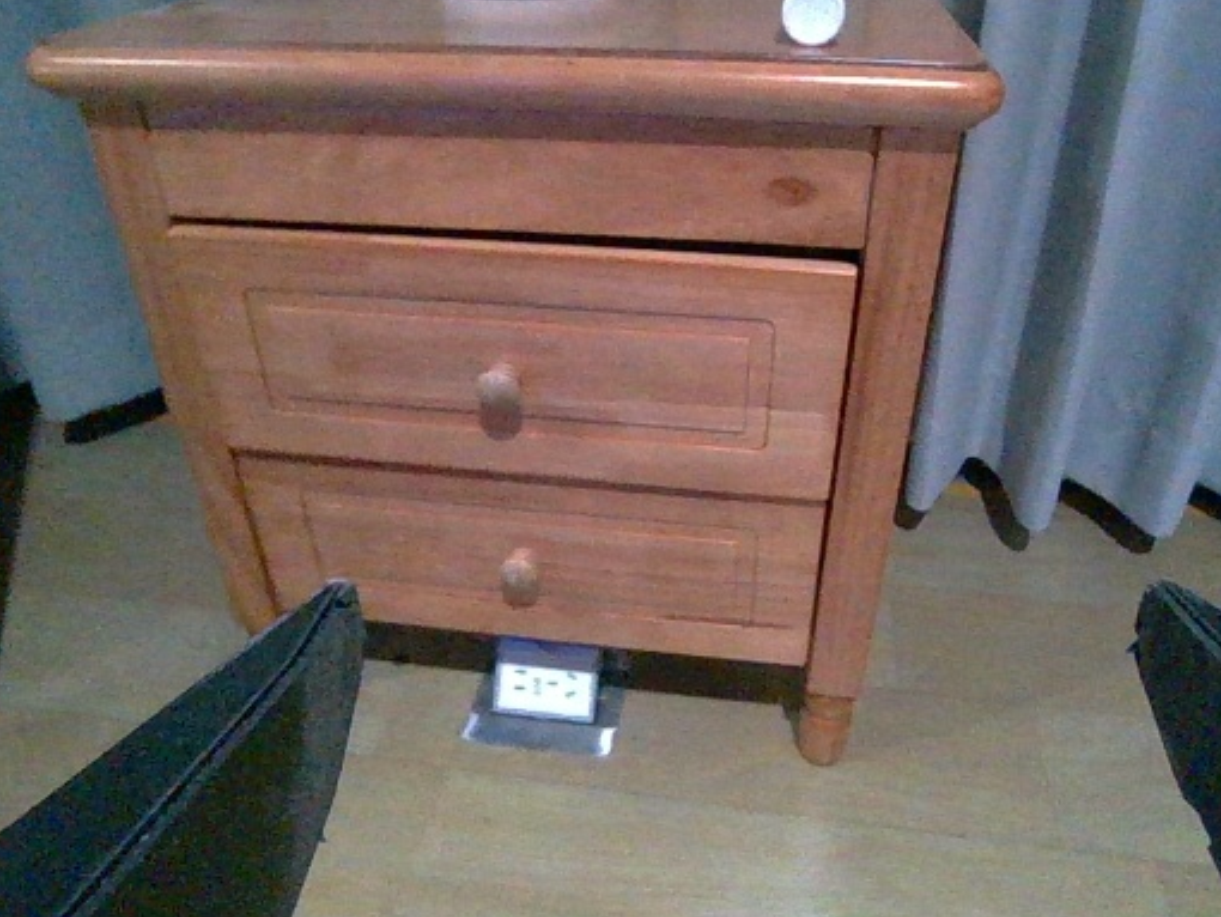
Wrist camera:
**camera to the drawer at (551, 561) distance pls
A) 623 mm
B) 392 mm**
A

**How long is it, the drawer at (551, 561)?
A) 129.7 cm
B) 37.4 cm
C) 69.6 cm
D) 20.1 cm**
B

